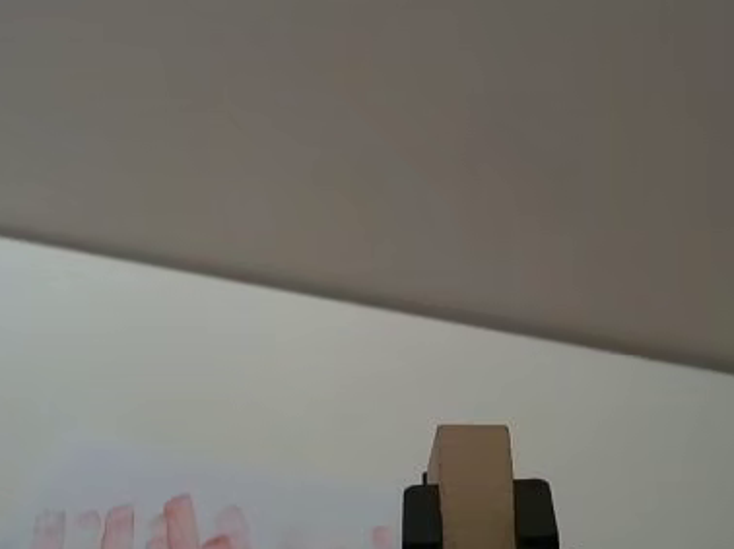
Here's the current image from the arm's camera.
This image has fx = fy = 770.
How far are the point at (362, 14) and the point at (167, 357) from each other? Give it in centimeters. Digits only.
20.7

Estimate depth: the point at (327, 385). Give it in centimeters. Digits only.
40.9

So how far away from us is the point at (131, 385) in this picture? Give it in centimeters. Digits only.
41.3

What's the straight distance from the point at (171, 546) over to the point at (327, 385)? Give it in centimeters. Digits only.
11.2

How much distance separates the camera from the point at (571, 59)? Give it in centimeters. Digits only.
35.8

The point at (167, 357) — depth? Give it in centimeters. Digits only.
42.7

